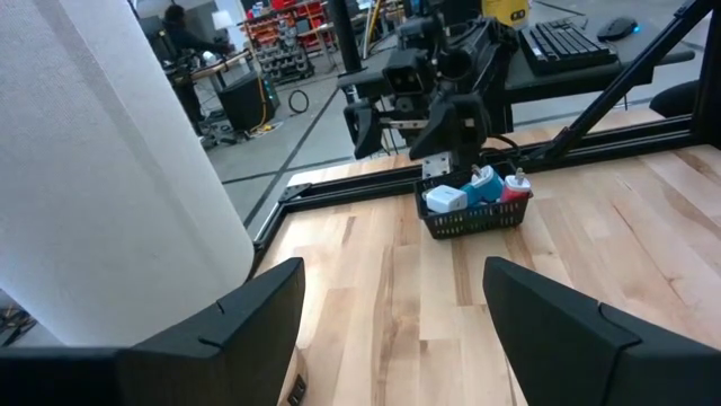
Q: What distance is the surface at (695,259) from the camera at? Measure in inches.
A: 15.4
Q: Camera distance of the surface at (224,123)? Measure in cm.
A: 494.2
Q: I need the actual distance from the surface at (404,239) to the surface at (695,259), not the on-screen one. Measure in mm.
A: 342
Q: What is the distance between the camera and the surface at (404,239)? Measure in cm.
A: 56.3
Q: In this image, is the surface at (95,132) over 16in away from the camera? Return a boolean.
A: False
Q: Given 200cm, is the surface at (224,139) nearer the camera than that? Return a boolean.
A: False
